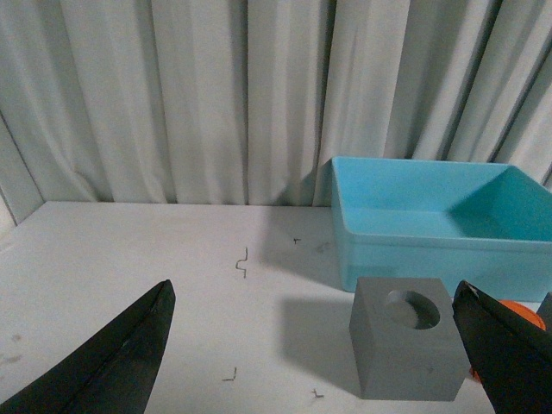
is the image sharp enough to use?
Yes, it's evenly lit and the objects look clear.

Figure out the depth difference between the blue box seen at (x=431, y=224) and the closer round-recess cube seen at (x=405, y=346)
313 millimeters

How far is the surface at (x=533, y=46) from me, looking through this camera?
488 millimeters

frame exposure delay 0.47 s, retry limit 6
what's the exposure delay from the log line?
The exposure delay is 0.47 s.

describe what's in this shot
Two dark gripper fingers reach over a white table with a grey cube that has a round recess, an open blue bin, a partly hidden orange object, and pale curtains behind.

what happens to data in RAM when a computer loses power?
It's lost, because ordinary RAM is volatile.

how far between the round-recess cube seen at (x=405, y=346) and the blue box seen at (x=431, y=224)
366 millimeters

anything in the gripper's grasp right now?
No, the fingers are apart and not gripping anything.

